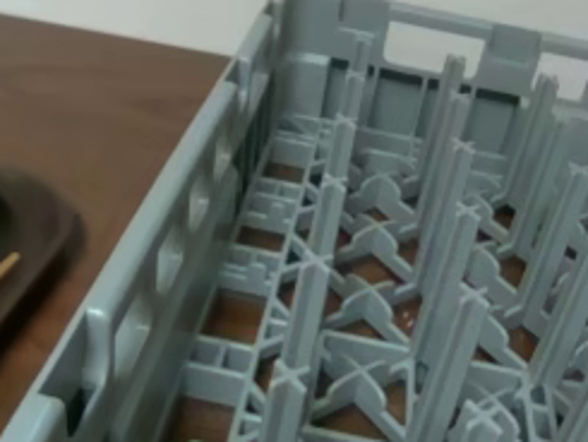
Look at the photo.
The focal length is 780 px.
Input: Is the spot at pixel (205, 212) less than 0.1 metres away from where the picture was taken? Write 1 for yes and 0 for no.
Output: 0
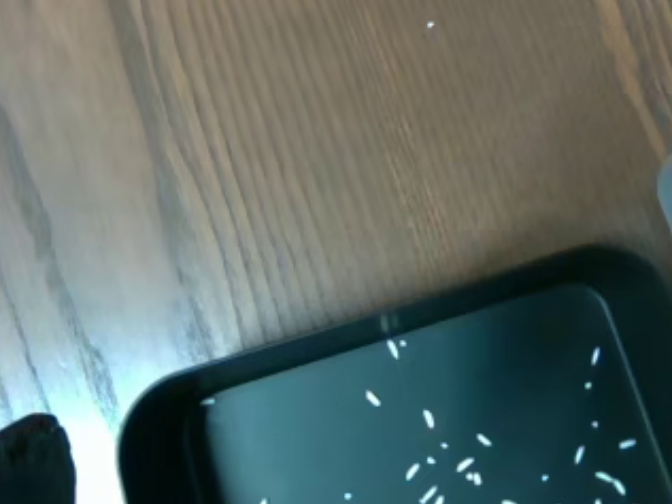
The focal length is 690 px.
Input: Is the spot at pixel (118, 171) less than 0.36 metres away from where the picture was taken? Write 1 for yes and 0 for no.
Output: 1
